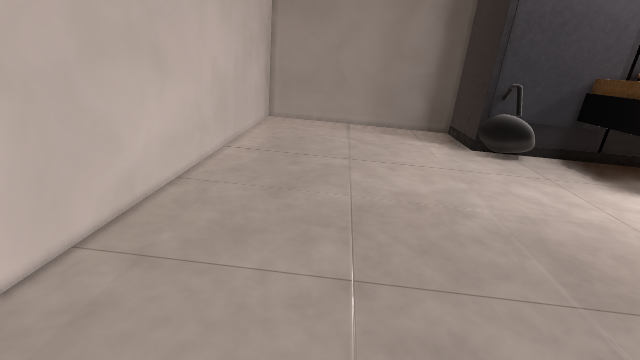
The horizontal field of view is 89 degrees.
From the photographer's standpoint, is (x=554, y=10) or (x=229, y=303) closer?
(x=229, y=303)

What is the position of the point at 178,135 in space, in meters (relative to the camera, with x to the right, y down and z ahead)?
(-0.637, -0.200, 1.464)

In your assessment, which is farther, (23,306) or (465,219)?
(465,219)

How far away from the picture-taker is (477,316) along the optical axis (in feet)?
2.61

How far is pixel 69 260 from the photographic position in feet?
2.84

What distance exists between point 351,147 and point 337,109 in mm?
967

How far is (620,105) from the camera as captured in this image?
79.73 inches

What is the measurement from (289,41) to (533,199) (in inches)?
92.45

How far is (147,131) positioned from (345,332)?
1.01 metres

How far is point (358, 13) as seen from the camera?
2.85 metres

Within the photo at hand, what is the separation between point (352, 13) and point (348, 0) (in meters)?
0.11

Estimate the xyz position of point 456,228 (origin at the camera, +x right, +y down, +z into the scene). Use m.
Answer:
(0.520, 0.185, 1.238)

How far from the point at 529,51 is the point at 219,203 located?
2.32m

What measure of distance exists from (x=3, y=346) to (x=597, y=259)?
63.79 inches

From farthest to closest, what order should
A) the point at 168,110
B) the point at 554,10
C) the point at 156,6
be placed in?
the point at 554,10
the point at 168,110
the point at 156,6

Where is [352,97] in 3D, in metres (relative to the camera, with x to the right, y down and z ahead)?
(0.310, -0.787, 3.098)

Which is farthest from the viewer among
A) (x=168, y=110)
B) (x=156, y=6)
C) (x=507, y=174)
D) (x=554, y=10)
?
(x=554, y=10)

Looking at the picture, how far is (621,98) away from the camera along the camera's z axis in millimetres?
2023

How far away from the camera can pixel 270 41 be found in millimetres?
2977

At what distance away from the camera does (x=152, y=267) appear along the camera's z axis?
86.7 centimetres

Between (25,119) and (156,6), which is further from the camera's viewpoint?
(156,6)

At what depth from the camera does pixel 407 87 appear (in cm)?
302.8

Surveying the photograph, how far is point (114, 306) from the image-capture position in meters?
0.73
